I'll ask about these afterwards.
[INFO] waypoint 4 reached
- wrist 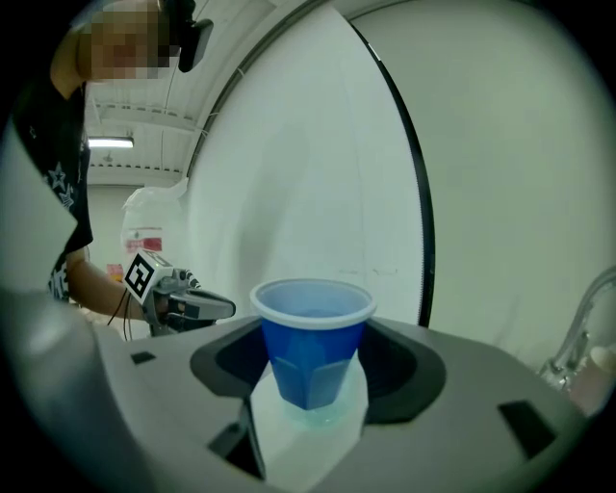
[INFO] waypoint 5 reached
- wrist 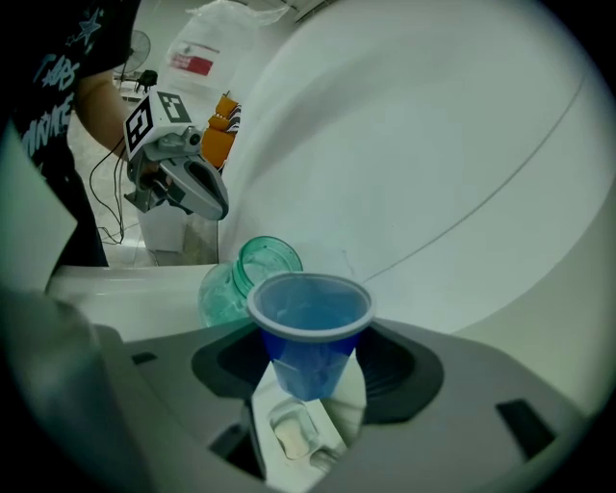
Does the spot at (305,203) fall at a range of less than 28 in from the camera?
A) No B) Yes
B)
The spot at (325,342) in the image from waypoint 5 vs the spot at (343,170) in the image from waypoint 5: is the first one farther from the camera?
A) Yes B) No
B)
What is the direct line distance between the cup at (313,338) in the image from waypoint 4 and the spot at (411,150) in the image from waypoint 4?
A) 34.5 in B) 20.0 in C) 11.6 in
C)
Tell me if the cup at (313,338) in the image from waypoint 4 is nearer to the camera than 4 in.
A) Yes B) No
A)
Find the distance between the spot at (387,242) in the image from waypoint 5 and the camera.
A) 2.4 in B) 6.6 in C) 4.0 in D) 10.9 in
B)
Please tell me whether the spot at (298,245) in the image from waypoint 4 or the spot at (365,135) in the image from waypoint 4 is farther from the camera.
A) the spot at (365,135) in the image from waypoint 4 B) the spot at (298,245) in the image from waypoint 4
B)
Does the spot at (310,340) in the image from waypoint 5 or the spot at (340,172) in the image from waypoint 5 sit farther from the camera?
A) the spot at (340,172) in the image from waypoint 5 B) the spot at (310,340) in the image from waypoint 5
A)
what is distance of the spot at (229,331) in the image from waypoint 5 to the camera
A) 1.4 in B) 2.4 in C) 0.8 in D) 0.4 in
B)
